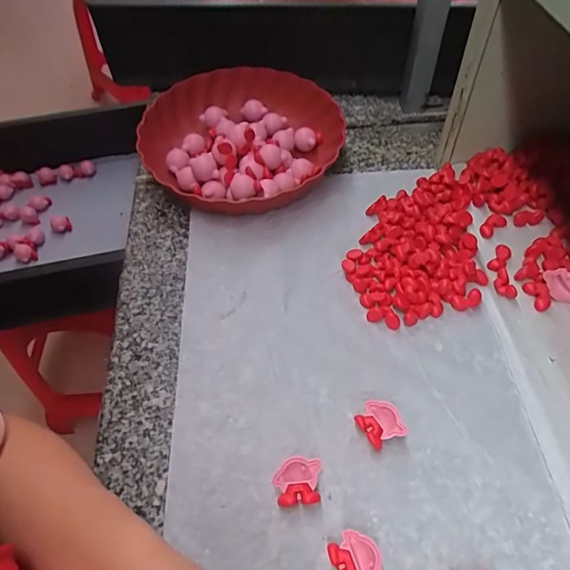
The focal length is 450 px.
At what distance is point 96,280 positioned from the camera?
0.674m

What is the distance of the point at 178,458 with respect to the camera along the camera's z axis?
37.0 cm

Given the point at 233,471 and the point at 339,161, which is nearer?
the point at 233,471

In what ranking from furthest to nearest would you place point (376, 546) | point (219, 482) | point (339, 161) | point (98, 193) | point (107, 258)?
point (98, 193), point (107, 258), point (339, 161), point (219, 482), point (376, 546)

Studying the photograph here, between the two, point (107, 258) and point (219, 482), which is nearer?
point (219, 482)

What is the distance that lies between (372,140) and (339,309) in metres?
0.281

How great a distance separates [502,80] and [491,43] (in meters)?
0.050

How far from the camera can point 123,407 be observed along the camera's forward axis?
1.304ft

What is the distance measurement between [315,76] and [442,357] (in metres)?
0.445

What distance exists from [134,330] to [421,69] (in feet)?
1.577

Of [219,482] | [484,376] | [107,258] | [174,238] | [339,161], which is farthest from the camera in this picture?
[107,258]

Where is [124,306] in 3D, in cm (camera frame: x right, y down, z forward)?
(-16.2, 2.2, 45.9)

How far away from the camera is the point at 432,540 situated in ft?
1.084

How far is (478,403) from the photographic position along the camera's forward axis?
38.7 centimetres

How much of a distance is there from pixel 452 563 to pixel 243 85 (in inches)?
23.54

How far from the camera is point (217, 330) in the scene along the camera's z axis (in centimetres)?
44.0

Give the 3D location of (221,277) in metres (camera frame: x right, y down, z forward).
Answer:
(-0.067, -0.008, 0.477)

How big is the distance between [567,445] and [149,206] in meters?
0.482

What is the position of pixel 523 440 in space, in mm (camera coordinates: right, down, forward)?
(193, 126, 368)

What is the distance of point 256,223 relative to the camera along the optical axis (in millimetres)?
522

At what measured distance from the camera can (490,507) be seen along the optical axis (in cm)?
34.2

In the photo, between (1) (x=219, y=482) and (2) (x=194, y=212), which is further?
(2) (x=194, y=212)

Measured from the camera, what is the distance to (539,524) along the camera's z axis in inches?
13.19
